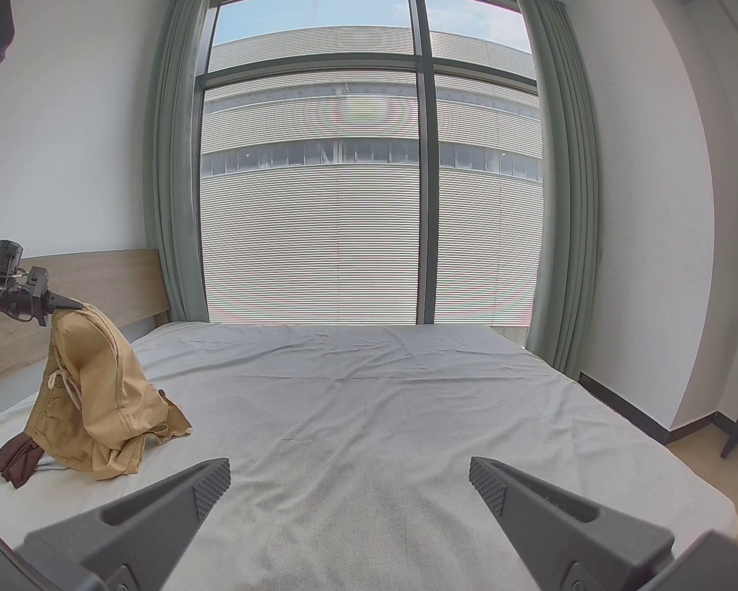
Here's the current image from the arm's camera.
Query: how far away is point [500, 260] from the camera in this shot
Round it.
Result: 1.5 m from the camera.
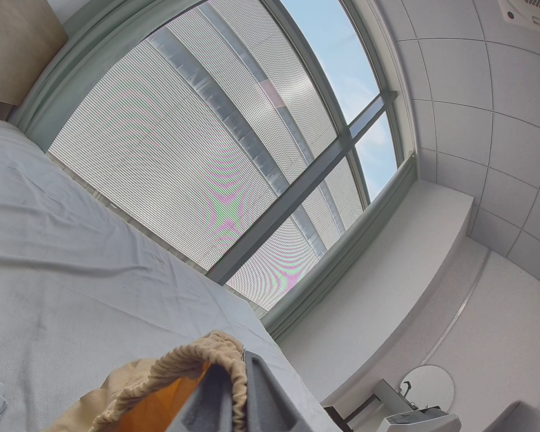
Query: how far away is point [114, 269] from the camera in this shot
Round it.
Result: 0.5 m from the camera.
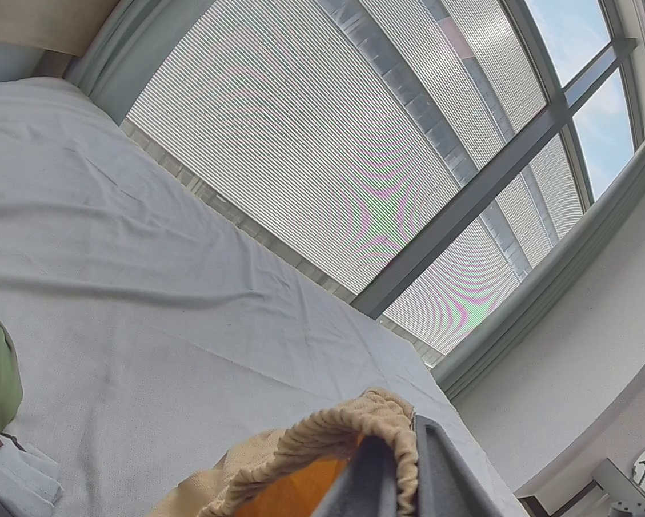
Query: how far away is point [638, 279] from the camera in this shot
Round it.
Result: 1.3 m from the camera.
